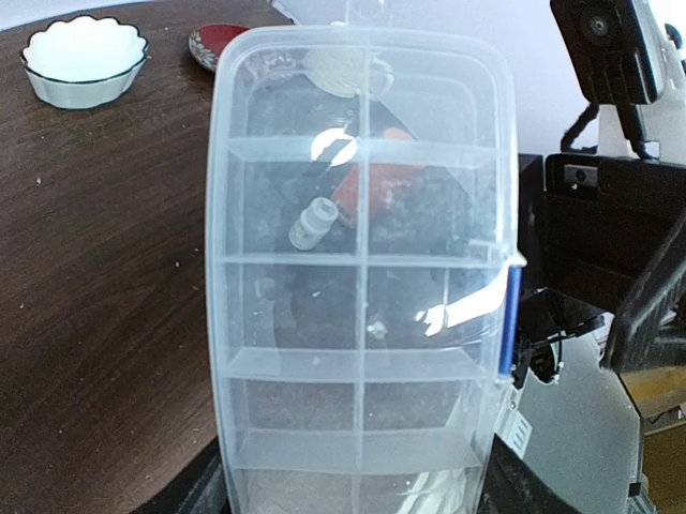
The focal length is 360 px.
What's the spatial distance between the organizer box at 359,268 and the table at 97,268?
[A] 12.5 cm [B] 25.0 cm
[B]
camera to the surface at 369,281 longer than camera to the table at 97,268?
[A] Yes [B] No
[B]
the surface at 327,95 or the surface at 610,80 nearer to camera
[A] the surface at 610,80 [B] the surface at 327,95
[B]
